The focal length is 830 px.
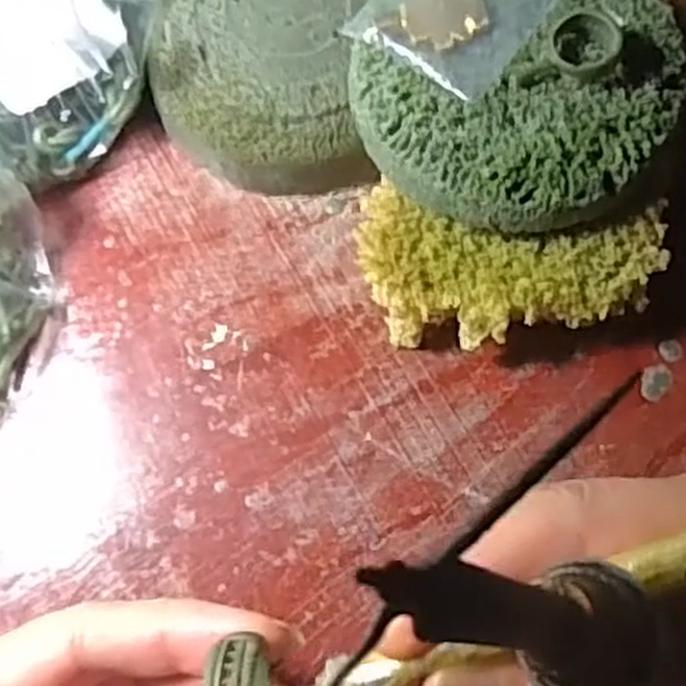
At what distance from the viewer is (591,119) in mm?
243

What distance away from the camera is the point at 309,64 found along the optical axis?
0.940 feet

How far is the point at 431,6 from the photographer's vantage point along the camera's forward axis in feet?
0.830

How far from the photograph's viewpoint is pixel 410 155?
25.0cm

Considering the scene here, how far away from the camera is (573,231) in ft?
0.852

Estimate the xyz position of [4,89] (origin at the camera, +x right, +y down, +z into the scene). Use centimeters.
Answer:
(-11.5, -8.7, 28.9)

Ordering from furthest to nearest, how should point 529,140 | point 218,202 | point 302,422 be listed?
point 218,202, point 302,422, point 529,140

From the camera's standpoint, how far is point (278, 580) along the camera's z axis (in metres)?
0.268

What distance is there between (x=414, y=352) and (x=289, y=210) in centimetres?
7.1

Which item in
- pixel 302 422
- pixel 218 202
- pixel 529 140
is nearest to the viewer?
pixel 529 140

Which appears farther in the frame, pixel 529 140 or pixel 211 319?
pixel 211 319

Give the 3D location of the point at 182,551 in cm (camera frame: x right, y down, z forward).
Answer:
(-5.1, 6.6, 27.3)

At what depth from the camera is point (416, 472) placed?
276 millimetres

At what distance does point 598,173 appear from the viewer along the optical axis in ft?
0.799

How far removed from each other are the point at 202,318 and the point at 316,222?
5.4 cm

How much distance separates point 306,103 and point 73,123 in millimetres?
86

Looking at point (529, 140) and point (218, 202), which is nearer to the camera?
point (529, 140)

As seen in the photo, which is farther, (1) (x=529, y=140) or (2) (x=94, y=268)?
(2) (x=94, y=268)

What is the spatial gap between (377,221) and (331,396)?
0.062 metres

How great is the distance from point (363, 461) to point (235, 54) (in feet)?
0.480

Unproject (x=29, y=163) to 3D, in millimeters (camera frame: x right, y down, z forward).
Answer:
(-110, -64, 301)

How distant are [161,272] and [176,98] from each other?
0.062m

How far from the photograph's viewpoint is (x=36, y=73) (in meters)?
0.289
